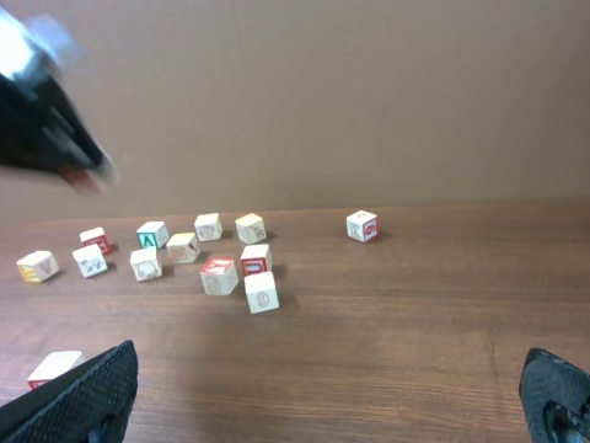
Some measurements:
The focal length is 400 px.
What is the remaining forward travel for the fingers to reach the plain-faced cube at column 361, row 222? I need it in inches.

about 15.9 in

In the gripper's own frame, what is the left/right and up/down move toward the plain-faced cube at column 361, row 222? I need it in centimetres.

right by 4.0 cm, down by 14.7 cm

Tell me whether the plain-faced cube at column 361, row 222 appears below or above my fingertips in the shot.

above

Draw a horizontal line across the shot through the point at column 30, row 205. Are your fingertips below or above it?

below

